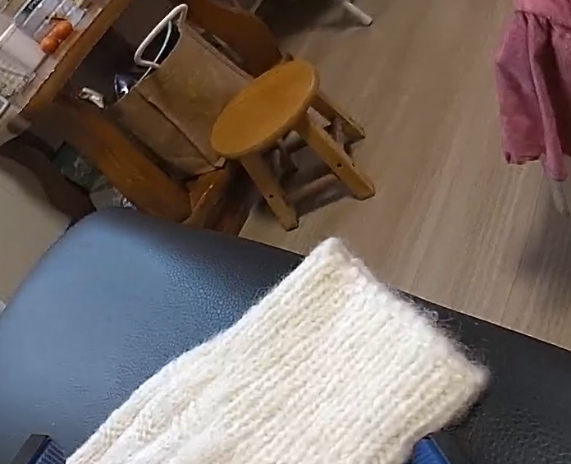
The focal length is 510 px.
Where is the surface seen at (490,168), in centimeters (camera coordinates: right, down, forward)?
(34.8, -11.5, 80.7)

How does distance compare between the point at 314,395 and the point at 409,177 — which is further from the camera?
the point at 409,177

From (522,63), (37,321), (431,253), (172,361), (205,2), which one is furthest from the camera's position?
(205,2)

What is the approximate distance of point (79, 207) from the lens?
129.7 cm

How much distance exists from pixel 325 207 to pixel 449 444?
90.1 cm

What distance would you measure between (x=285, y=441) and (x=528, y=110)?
412mm

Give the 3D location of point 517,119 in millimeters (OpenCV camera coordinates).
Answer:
(225, -114, 447)

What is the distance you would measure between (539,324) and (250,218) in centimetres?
66.8

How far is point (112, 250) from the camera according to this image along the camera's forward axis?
0.297 metres

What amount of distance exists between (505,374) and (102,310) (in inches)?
8.45

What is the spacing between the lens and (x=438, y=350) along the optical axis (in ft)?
0.442

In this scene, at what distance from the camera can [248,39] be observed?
1.101 m

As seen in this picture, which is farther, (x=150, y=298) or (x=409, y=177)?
(x=409, y=177)

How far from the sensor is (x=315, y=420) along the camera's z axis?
14.1 centimetres

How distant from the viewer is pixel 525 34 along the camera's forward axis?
1.171 ft

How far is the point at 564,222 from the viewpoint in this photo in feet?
2.191

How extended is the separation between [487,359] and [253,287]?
0.332 feet

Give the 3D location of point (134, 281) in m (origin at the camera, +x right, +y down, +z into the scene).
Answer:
(-0.080, 0.025, 0.260)

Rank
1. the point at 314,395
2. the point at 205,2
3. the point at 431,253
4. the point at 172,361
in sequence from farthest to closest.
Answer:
the point at 205,2 → the point at 431,253 → the point at 172,361 → the point at 314,395

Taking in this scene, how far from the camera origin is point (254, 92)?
0.984 meters

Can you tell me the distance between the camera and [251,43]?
3.639ft

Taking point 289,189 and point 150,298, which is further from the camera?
point 289,189

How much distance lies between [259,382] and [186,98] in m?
0.894
